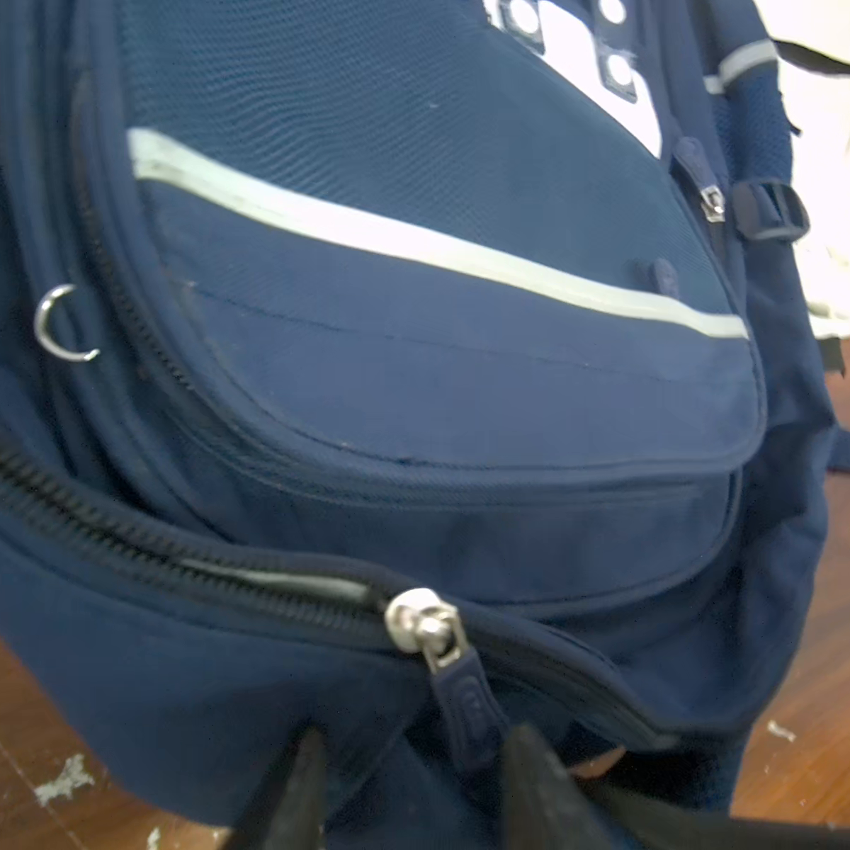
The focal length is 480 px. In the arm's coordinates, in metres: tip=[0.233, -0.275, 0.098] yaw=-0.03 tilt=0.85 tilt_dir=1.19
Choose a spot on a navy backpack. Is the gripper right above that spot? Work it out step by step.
Navy backpack: pixel (301, 316)
Where the gripper would land: (405, 706)
Error right in the picture ≈ -0.027 m
Error up in the picture ≈ 0.070 m
Picture right, in the arm's axes = (cos(yaw), sin(yaw)) = (cos(-0.03), sin(-0.03)) = (1.000, -0.030)
Picture up, in the arm's axes = (-sin(yaw), cos(yaw)) = (0.030, 1.000)
Move = error right × picture right + error up × picture up = -0.027 × (1.000, -0.030) + 0.070 × (0.030, 1.000) = (-0.025, 0.071) m
Target = tip + move = (0.233, -0.275) + (-0.025, 0.071) = (0.208, -0.204) m
Length of the move = √((-0.025)² + 0.071²) = 0.075 m
Lined up (within 0.02 m)? 0.075 ≥ 0.02, so no
